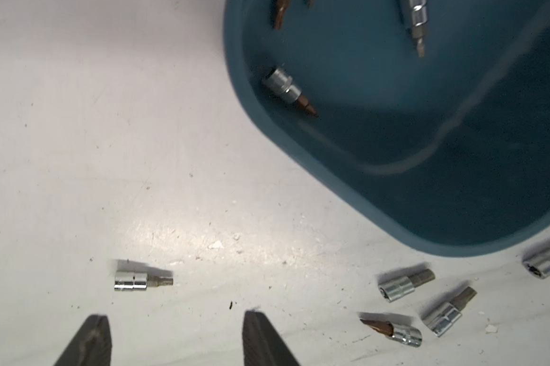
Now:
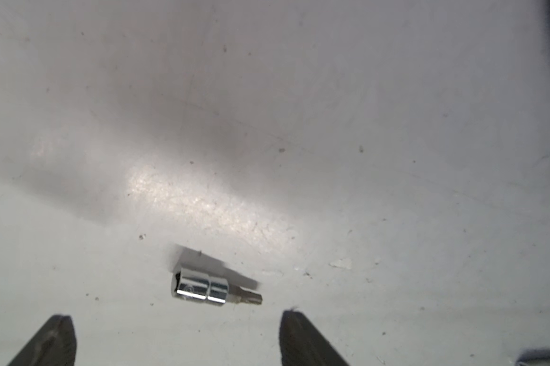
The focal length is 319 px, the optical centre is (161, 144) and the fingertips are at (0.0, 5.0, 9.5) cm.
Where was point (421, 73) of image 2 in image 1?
[201, 128]
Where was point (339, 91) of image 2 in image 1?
[163, 149]
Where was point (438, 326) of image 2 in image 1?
[304, 272]
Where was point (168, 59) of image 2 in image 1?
[72, 160]
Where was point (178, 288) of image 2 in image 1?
[114, 285]
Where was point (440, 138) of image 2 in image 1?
[231, 157]
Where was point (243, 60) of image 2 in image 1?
[108, 149]
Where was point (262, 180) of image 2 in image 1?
[145, 207]
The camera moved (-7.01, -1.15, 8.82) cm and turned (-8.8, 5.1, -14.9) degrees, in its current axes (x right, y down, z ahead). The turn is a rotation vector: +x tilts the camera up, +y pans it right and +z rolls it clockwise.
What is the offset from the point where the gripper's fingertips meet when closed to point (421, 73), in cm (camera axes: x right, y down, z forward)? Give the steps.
Same point in image 1: (201, 128)
Lens distortion: small
Without the rotation = (201, 128) rotated by (8.8, -5.1, 14.9) degrees = (182, 86)
Shift in x = 182 - 421 = -239 px
Pixels from centre = 182 - 161 = 21 px
Depth = (focal length * move right - pixels from centre * move ahead) / shift = (319 * (-7.01) - 21 * 8.82) / (-239) = (-2236.19 - 185.22) / (-239) = -2421.41 / (-239) = 10.1 cm
Right of the camera ~ 8.2 cm
Down from the camera ~ -2.1 cm
Offset = (right, down, depth) - fingertips = (8.2, -2.1, 10.1) - (0.0, 5.0, 9.5) = (8.2, -7.1, 0.6) cm
Between the fingers? no
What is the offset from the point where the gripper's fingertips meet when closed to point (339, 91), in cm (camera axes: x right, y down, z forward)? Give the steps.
Same point in image 1: (163, 149)
Lens distortion: small
Without the rotation = (163, 149) rotated by (8.8, -5.1, 14.9) degrees = (140, 97)
Shift in x = 140 - 339 = -199 px
Pixels from centre = 140 - 161 = -21 px
Depth = (focal length * move right - pixels from centre * move ahead) / shift = (319 * (-7.01) - (-21) * 8.82) / (-199) = (-2236.19 - (-185.22)) / (-199) = -2050.97 / (-199) = 10.3 cm
Right of the camera = (x - centre x) * depth / focal length = (339 - 161) * 10.3 / 319 = 5.7 cm
Down from the camera = (y - centre y) * depth / focal length = (91 - 144) * 10.3 / 319 = -1.7 cm
Offset = (right, down, depth) - fingertips = (5.7, -1.7, 10.3) - (0.0, 5.0, 9.5) = (5.7, -6.7, 0.8) cm
Between the fingers? no
